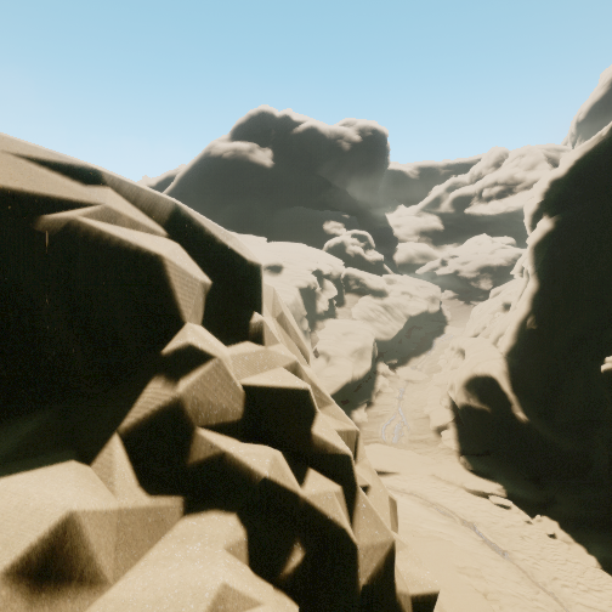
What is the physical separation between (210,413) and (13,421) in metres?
1.08

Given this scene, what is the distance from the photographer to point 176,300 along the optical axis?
2.81 meters

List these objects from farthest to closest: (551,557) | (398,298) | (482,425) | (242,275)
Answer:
1. (398,298)
2. (482,425)
3. (551,557)
4. (242,275)

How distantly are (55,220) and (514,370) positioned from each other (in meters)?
28.0

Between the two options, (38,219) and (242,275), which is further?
(242,275)

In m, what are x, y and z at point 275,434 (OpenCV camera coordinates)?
(-0.24, 0.94, 2.95)

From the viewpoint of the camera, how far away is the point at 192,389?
8.10 feet

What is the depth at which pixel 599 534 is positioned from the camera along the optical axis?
18.5 meters

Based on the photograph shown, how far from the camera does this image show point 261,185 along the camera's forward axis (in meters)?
70.3

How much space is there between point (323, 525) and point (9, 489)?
6.02 feet

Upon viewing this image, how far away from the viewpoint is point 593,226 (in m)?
20.9

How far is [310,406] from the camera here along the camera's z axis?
3.20 m

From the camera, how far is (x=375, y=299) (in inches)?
1745

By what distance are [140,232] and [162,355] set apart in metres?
0.98

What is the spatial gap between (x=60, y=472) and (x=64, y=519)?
0.30 meters

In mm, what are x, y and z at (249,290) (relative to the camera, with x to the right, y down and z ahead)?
(-547, -153, 3666)

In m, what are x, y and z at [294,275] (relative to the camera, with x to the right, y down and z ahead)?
(-1.21, -3.06, 37.13)

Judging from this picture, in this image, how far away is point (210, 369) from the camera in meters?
2.65

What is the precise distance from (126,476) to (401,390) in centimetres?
3443

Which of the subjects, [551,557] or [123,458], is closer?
[123,458]

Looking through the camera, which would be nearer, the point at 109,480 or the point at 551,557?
the point at 109,480

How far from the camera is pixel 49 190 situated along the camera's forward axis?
238cm

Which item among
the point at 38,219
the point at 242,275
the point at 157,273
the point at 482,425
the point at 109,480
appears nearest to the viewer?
the point at 109,480
